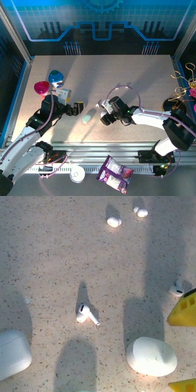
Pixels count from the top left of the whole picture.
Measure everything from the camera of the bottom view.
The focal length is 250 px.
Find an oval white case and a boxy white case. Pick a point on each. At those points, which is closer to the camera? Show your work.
Oval white case: pixel (152, 356), depth ~ 28.8 cm
Boxy white case: pixel (0, 356), depth ~ 24.5 cm
Comparison: 24.5 < 28.8
Closer to the camera: boxy white case
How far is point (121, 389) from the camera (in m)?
0.284
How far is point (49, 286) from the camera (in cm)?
32.9
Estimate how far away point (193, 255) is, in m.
0.457
